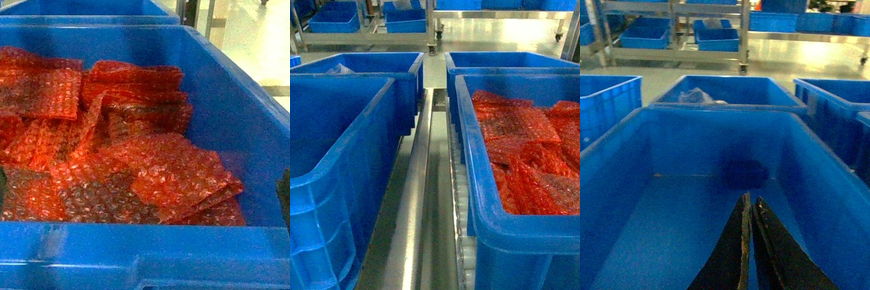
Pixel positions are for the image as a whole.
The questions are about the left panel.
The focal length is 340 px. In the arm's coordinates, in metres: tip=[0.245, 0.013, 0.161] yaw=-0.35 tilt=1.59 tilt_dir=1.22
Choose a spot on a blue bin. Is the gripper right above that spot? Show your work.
Blue bin: at (111, 253)
Spot straight below the gripper: (133, 270)
Offset right in the image ≈ -0.007 m
Offset up in the image ≈ 0.006 m
Image right, in the arm's axes = (cos(yaw), sin(yaw)) = (cos(-0.35), sin(-0.35)) = (0.939, -0.343)
Image up, in the arm's axes = (-sin(yaw), cos(yaw)) = (0.343, 0.939)
Move = offset right × image right + offset up × image up = -0.007 × (0.939, -0.343) + 0.006 × (0.343, 0.939) = (-0.005, 0.008) m
New position = tip + move = (0.245, 0.013) + (-0.005, 0.008) = (0.240, 0.021) m
Distance to move = √((-0.005)² + 0.008²) = 0.009 m
Lined up (within 0.02 m)? 0.009 < 0.02, so yes
